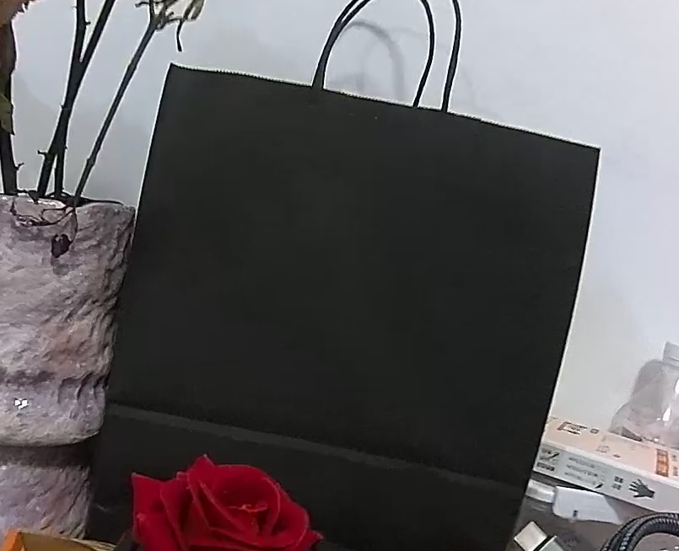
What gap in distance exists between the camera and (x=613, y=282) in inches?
18.34

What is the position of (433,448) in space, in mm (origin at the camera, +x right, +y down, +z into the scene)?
(55, 95, 344)

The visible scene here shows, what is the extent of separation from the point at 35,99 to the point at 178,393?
26.2 centimetres

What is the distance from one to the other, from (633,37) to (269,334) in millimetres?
386

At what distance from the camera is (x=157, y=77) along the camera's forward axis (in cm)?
43.0

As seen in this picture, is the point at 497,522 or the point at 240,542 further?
the point at 497,522

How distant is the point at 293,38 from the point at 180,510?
384 millimetres

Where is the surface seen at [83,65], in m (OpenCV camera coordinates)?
(-0.125, -0.113, 0.293)

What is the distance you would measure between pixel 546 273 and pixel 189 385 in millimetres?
208

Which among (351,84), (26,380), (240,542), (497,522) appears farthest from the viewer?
(351,84)

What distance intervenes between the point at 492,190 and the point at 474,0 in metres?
0.197

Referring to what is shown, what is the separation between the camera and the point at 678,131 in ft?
1.514

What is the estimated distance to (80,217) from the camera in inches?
12.82

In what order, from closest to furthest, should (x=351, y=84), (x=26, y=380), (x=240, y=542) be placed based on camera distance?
(x=240, y=542)
(x=26, y=380)
(x=351, y=84)

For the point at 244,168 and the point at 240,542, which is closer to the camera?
the point at 240,542

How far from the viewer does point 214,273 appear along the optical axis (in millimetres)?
336

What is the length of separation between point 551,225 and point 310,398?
0.541 feet

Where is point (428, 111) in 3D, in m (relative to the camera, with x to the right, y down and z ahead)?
(0.051, -0.092, 0.341)

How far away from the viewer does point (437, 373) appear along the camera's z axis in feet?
1.123

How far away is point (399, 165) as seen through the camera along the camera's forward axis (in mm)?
340

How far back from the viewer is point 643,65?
0.456 m

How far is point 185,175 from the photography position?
334 mm

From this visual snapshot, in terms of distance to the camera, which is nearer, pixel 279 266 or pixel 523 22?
pixel 279 266
